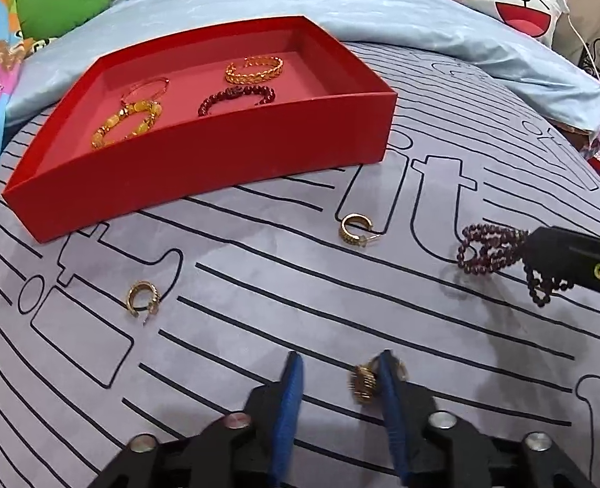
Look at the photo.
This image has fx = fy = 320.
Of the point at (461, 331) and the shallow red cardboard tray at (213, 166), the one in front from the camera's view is the point at (461, 331).
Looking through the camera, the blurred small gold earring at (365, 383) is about one hundred seventeen millimetres away.
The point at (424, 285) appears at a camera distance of one hundred forty-seven millimetres.
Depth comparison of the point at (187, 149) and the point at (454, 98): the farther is the point at (454, 98).
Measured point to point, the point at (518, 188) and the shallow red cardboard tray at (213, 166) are two hundred five millimetres apart.
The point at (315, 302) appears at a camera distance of one hundred forty-three millimetres.
